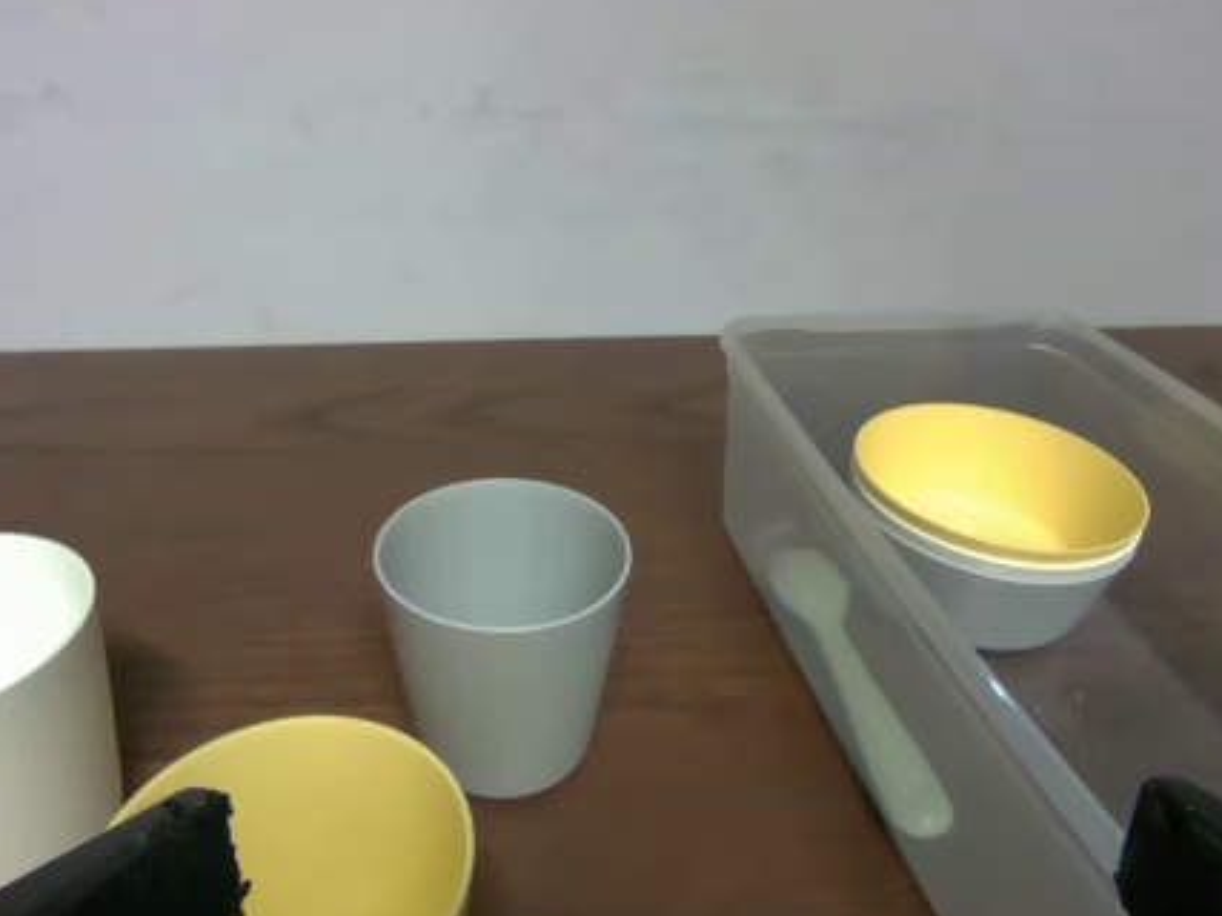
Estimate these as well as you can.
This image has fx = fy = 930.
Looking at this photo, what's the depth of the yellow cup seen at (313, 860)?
23.4 cm
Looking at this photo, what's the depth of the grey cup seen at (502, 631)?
25.2 cm
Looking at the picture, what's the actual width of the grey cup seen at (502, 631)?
6.7 cm
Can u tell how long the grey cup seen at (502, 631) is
10.4 cm
